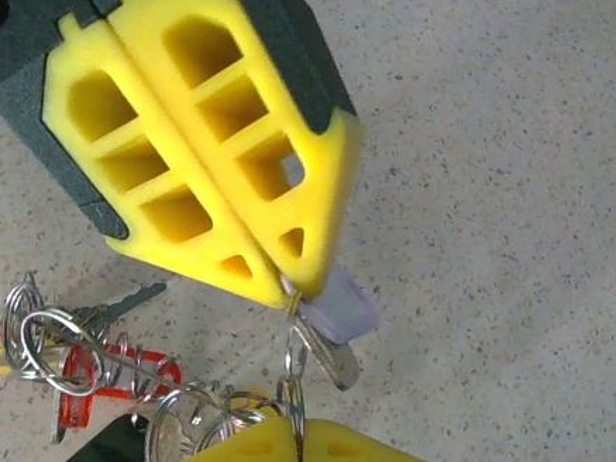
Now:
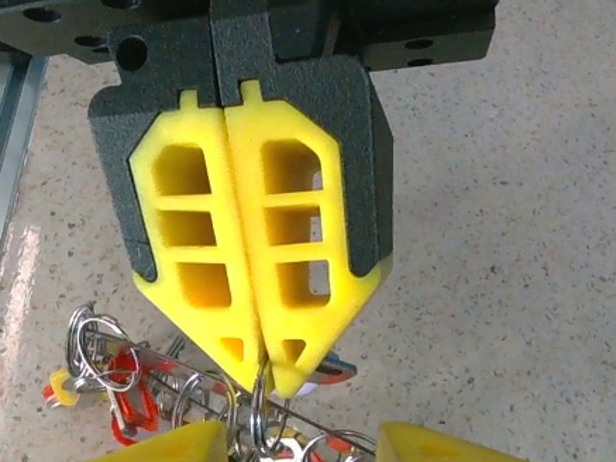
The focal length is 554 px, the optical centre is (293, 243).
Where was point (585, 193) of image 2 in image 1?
[480, 83]
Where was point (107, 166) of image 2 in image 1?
moved
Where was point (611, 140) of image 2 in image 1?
[503, 25]
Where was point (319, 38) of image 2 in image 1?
moved
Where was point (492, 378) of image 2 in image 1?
[397, 284]
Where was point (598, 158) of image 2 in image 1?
[492, 45]
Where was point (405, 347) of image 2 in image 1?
hidden
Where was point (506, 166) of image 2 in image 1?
[400, 59]
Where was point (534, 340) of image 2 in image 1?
[437, 240]
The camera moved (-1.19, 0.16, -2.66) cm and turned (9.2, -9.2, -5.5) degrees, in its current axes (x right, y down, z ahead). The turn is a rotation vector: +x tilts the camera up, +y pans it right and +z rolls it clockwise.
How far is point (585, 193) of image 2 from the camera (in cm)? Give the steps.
Same point in image 1: (480, 83)
Lens distortion: small
Corrected for the turn = (480, 83) rotated by (-9.2, 9.2, 5.5) degrees = (589, 191)
Shift in x = 589 - 585 = 4 px, too small to triangulate
Estimated depth ~ 37.0 cm
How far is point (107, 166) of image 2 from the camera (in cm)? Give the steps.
Same point in image 1: it moved, so can't triangulate
Estimated depth ~ 10.6 cm
